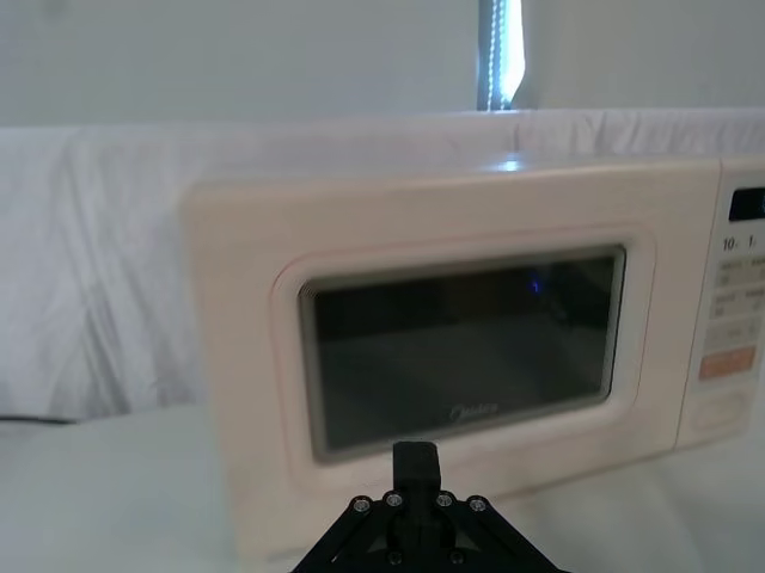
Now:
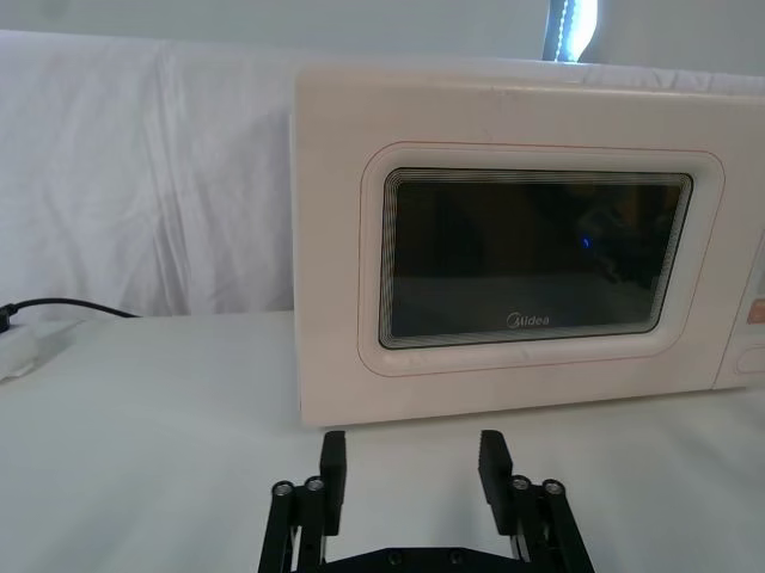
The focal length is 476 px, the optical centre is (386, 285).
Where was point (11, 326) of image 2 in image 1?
out of view
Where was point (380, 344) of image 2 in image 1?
[316, 462]
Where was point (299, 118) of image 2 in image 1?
[190, 245]
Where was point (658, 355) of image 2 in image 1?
[614, 425]
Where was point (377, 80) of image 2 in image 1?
[273, 195]
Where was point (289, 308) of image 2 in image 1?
hidden
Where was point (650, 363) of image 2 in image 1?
[608, 434]
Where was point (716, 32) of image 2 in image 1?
[638, 66]
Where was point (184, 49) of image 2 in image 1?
[97, 135]
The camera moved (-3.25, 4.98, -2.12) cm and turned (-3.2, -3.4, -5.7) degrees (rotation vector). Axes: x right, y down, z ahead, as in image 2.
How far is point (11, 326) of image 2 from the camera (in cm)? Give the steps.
Match in image 1: out of view, so can't triangulate
Depth by eye: about 43.8 cm
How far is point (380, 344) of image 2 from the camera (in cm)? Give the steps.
Match in image 1: (316, 462)
Lens distortion: small
Without the rotation = (316, 462) rotated by (3.2, 3.4, 5.7) degrees = (330, 425)
Parallax in y = 425 - 344 = 81 px
Pixels from centre = 425 - 285 = 140 px
Depth = (focal length * move down - pixels from centre * move ahead) / parallax = (476 * 4.98 - 140 * (-2.12)) / 81 = (2370.48 - (-296.8)) / 81 = 2667.28 / 81 = 32.9 cm
